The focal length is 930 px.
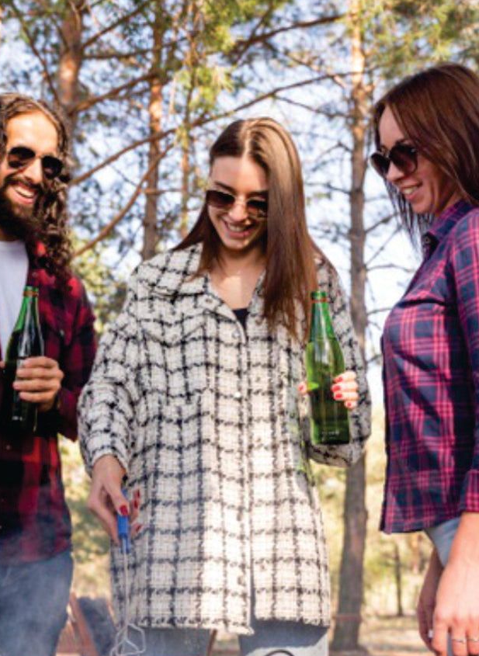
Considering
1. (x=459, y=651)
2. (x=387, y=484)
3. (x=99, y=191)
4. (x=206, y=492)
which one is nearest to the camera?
(x=459, y=651)

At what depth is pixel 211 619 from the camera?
2.39m

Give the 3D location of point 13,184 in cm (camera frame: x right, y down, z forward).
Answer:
(-78, -49, 319)

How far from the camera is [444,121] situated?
2075 millimetres

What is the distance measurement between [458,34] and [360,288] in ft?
11.5

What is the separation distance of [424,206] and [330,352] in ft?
2.24

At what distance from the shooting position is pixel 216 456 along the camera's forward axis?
2538mm

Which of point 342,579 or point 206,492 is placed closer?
point 206,492

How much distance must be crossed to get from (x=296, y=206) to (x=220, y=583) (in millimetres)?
1090

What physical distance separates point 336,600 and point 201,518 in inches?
1041

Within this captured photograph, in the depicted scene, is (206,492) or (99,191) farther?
(99,191)

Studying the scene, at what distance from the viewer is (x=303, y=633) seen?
243 cm

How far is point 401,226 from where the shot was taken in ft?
8.31

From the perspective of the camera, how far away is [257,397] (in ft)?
8.56

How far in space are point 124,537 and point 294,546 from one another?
0.45 m

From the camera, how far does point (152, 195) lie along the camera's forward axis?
1051cm

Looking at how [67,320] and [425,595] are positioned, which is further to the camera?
[67,320]

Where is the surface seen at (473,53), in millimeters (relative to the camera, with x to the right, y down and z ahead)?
(3047, -3571, 12057)

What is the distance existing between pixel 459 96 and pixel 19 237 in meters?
1.67

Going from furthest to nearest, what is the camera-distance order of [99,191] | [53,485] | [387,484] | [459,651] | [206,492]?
[99,191] > [53,485] > [206,492] > [387,484] > [459,651]

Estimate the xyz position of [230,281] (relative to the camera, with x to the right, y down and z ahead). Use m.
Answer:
(-0.03, -0.14, 2.81)

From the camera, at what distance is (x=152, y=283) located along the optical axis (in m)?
2.78

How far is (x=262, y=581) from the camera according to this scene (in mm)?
2439
